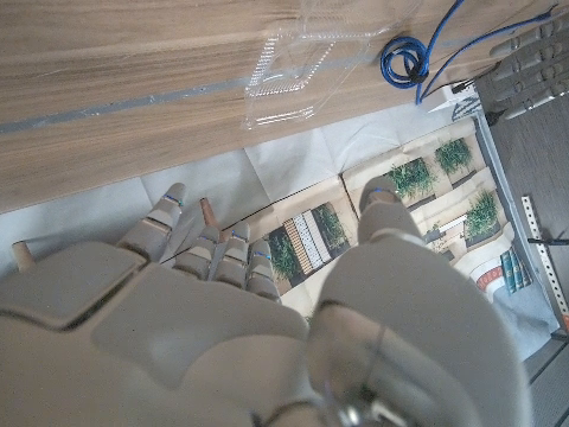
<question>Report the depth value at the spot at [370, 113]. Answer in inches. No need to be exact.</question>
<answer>33 in</answer>
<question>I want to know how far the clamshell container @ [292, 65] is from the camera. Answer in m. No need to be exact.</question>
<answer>0.36 m</answer>
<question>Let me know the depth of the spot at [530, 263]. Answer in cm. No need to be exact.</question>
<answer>112 cm</answer>
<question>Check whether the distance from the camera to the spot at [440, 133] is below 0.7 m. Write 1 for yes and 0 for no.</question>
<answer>0</answer>
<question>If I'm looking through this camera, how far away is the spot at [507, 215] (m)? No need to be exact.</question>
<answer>1.09 m</answer>
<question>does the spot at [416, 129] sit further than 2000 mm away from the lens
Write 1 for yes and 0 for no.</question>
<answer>0</answer>
